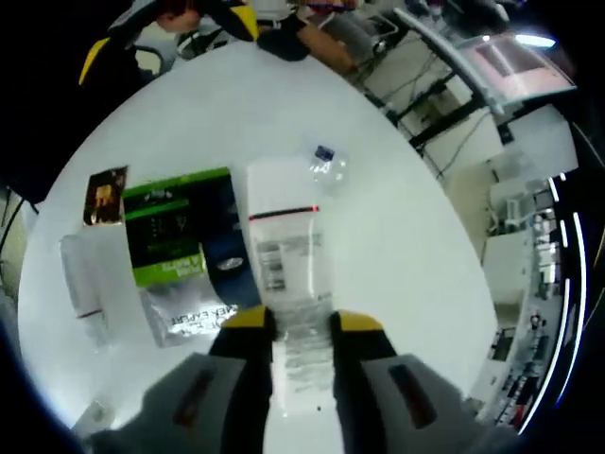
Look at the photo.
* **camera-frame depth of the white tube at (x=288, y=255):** 4.0 inches.
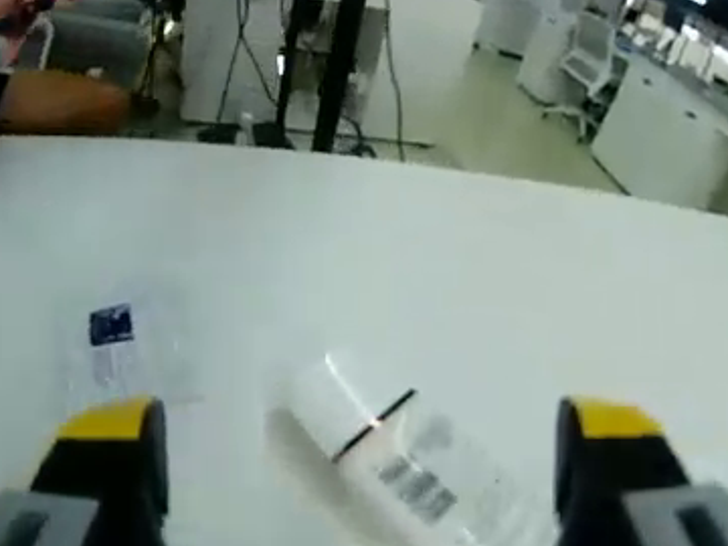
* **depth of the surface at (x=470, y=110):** 97.1 inches.
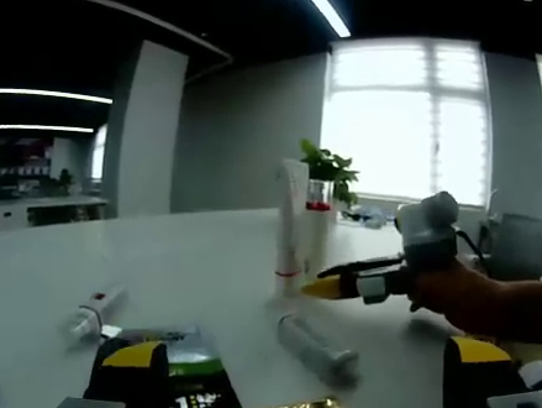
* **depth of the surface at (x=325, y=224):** 15.7 inches.
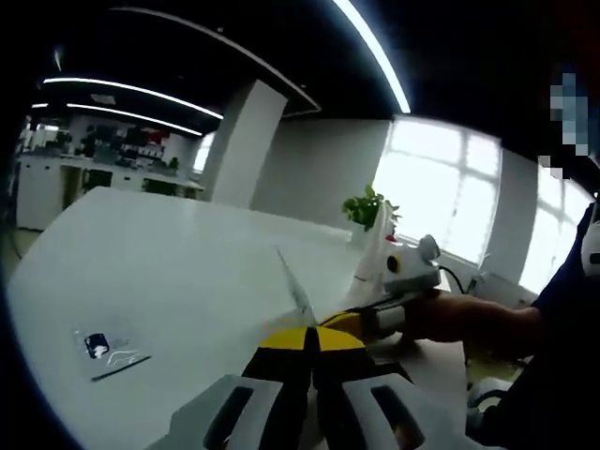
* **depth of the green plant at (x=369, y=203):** 44.0 inches.
